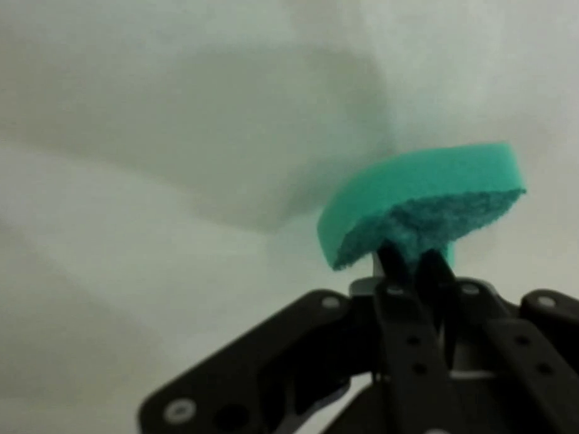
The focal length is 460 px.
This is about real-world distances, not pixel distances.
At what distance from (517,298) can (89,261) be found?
21.6 centimetres

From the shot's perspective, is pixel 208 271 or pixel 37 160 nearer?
pixel 37 160

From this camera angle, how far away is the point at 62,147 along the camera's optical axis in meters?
0.151

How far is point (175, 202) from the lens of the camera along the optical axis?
0.562 feet

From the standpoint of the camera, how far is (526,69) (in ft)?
0.478

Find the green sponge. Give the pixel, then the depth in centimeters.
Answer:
(426, 176), 13.1 centimeters

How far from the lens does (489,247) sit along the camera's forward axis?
21.1 cm

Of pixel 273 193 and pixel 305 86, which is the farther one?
pixel 273 193

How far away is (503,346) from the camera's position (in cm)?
9.2

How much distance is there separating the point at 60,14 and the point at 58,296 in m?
0.124

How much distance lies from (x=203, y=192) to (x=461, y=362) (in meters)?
0.104

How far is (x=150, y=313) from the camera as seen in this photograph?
21.9 centimetres

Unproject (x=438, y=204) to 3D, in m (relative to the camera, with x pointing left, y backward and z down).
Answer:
(-0.044, -0.133, -0.004)

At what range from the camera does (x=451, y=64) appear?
142 mm

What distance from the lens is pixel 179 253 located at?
19.1 cm

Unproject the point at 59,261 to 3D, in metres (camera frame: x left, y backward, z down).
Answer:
(0.090, -0.187, 0.017)

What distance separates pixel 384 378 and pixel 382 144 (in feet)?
0.310

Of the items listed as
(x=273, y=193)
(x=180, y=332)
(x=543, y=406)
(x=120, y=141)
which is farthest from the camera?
(x=180, y=332)
